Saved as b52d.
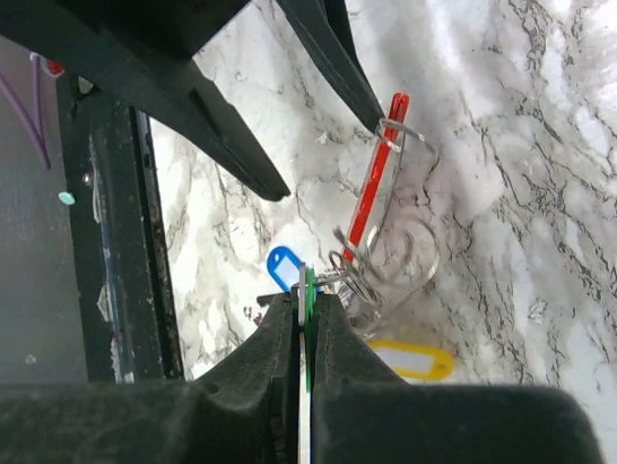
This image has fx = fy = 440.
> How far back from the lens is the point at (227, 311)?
About 33.4 cm.
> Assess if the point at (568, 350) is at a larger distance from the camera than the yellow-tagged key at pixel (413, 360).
Nope.
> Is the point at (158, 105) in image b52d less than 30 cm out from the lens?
Yep.
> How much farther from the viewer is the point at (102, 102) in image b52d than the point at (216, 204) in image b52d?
About 11.1 cm.
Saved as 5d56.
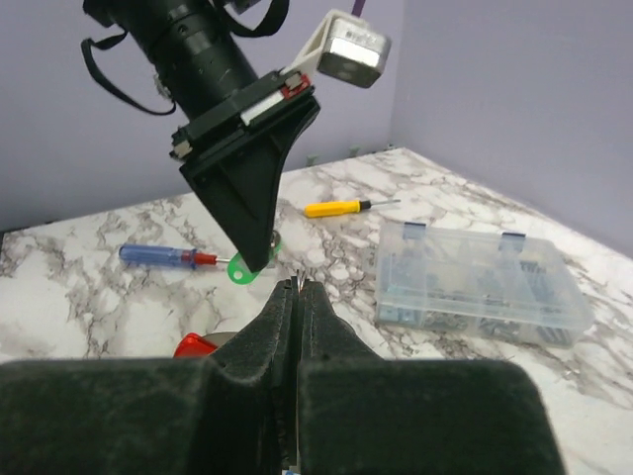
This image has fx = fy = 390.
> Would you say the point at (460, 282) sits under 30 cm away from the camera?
Nope.
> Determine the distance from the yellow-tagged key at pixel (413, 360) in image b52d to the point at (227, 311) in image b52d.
About 15.2 cm.
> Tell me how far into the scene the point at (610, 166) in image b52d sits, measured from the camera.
About 18.8 cm.
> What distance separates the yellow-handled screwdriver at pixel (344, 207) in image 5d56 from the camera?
About 57.4 cm.
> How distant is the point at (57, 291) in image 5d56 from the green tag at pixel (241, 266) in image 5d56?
About 28.9 cm.
